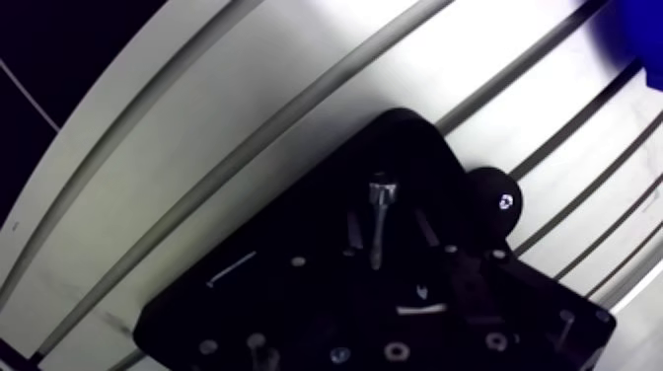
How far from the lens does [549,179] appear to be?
18.7 centimetres

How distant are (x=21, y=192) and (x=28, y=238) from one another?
0.031 meters

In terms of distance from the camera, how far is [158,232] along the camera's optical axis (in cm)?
19.0

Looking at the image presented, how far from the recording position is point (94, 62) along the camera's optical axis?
0.144 m

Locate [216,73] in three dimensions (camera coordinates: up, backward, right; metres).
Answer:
(0.049, -0.152, -0.043)

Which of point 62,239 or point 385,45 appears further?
point 62,239

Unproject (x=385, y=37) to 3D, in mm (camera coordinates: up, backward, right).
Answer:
(67, -156, 30)

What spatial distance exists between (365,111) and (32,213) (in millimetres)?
191

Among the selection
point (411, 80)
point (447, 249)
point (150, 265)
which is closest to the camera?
point (447, 249)

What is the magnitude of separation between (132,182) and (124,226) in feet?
0.088

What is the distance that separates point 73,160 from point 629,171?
1.095ft

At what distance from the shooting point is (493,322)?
3.45 inches

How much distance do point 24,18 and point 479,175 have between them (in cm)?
24.1

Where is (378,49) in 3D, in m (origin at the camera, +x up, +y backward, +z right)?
(0.061, -0.157, 0.027)

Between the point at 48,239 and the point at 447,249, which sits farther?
the point at 48,239

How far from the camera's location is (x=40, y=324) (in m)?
0.206

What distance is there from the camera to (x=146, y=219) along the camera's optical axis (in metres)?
0.178

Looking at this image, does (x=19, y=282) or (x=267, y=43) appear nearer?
(x=267, y=43)

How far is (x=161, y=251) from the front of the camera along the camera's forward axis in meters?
0.187

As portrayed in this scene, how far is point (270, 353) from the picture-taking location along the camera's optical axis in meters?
0.097

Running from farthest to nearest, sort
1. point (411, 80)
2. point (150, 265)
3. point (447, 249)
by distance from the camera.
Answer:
1. point (150, 265)
2. point (411, 80)
3. point (447, 249)

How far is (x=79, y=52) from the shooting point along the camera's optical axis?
141 millimetres

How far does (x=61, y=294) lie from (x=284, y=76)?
19.3 cm
